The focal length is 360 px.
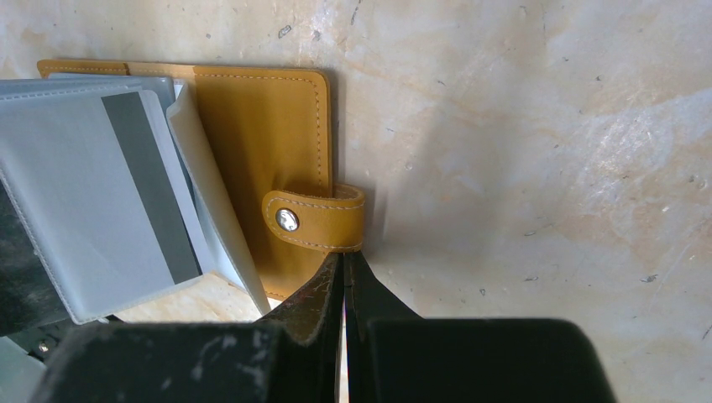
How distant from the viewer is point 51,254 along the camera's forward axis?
0.146 meters

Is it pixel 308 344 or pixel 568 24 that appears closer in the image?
pixel 308 344

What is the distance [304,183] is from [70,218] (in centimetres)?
9.5

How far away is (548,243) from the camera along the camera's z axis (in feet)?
0.390

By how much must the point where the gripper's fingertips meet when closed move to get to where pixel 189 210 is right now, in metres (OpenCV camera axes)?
(-0.073, -0.017, 0.018)

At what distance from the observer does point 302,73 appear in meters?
0.124

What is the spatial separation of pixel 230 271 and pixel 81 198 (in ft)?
0.222

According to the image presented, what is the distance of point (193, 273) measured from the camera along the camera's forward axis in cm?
17.8

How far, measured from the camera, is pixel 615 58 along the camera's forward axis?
0.094 metres

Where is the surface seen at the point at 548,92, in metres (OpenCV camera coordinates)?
(0.055, -0.032, 0.103)

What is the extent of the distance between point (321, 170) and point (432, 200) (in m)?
0.042

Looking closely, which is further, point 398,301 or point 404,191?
point 404,191

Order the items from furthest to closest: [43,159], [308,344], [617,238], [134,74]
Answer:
[134,74] > [43,159] > [617,238] > [308,344]

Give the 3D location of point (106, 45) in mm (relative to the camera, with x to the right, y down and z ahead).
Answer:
(-114, -72, 163)

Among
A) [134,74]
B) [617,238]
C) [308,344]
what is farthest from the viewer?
[134,74]

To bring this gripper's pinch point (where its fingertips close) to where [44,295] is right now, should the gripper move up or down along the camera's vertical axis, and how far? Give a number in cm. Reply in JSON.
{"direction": "down", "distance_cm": 1.8}

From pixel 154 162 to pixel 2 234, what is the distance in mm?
61

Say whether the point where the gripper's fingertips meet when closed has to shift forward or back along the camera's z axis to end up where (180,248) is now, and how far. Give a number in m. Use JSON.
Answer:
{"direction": "forward", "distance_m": 0.022}

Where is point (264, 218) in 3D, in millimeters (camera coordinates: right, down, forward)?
(-37, 6, 147)

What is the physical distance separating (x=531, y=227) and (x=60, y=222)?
0.177 metres

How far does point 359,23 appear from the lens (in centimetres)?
11.6

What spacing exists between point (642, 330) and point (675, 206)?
0.044m

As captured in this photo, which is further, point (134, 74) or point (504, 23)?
point (134, 74)

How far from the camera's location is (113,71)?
6.39 inches

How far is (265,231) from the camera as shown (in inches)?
6.36

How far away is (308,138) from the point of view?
133mm

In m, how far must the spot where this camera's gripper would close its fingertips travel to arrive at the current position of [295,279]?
0.032
